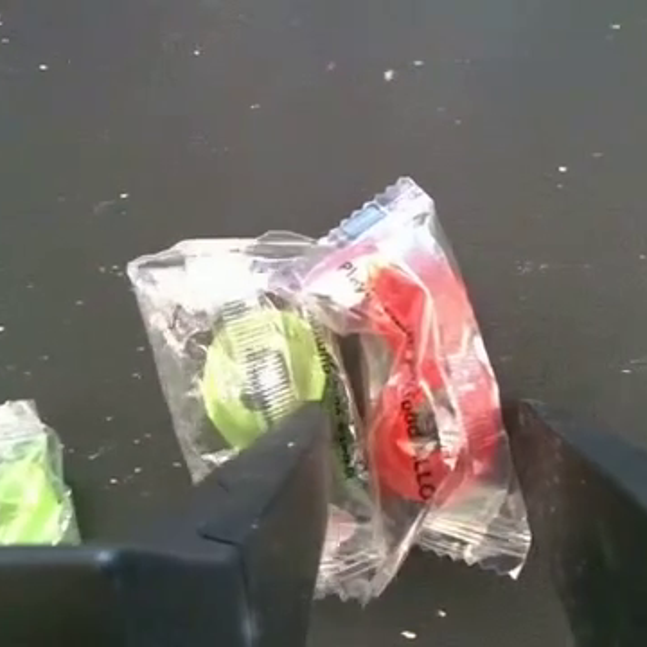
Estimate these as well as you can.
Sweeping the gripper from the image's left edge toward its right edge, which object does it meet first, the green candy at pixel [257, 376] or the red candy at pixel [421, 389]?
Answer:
the green candy
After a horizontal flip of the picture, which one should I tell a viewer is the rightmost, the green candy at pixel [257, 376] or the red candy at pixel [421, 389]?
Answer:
the green candy
